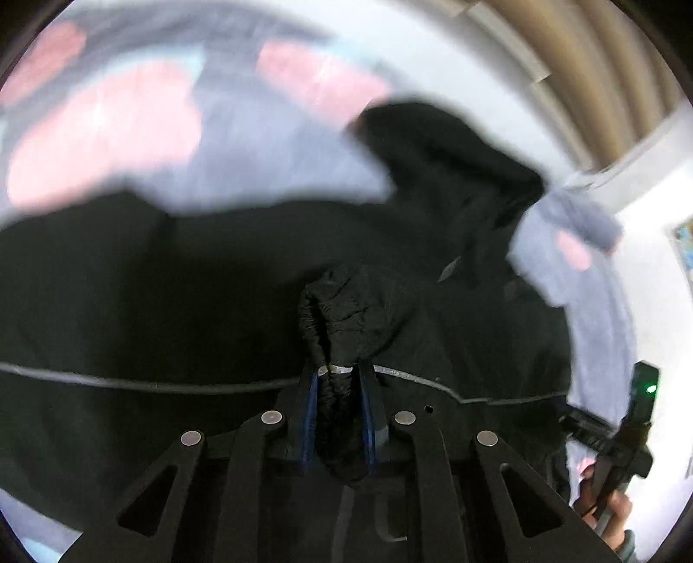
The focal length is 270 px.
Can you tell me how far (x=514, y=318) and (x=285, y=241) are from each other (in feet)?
0.92

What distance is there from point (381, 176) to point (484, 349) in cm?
22.2

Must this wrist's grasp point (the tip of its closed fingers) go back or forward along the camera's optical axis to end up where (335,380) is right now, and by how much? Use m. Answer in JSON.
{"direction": "back", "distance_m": 0.022}

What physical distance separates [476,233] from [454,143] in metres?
0.12

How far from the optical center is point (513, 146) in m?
0.53

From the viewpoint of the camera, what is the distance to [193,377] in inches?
4.95

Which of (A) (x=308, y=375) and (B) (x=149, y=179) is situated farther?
(B) (x=149, y=179)

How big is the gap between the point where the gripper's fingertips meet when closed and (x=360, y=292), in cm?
4.2

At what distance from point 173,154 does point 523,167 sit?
1.392 feet

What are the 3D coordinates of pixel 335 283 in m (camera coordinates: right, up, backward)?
(-0.003, 0.007, -0.147)

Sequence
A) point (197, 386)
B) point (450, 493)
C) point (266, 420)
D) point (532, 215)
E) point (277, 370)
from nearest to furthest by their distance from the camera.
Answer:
point (450, 493), point (266, 420), point (197, 386), point (277, 370), point (532, 215)

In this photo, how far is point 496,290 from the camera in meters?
0.28

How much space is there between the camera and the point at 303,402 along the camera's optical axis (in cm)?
8.6

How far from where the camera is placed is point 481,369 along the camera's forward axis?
0.734 ft

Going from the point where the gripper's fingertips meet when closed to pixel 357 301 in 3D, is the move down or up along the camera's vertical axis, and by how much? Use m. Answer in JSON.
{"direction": "up", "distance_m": 0.032}

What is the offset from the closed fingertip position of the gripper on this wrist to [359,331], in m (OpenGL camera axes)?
(0.009, 0.018, 0.000)

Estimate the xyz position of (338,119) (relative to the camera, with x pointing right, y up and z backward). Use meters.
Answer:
(-0.003, 0.240, -0.309)

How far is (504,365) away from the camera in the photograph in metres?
0.24

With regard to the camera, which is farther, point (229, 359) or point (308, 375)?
point (229, 359)

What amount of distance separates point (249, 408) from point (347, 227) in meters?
0.15

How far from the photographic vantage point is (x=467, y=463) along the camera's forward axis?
0.201ft

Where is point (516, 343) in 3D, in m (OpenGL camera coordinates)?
(0.207, -0.055, -0.264)

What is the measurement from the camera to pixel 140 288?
0.13 meters

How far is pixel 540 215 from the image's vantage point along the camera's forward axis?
50.2 cm

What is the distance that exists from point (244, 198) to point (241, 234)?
0.193ft

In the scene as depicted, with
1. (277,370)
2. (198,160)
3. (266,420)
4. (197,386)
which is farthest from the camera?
(198,160)

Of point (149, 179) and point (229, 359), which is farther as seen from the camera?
point (149, 179)
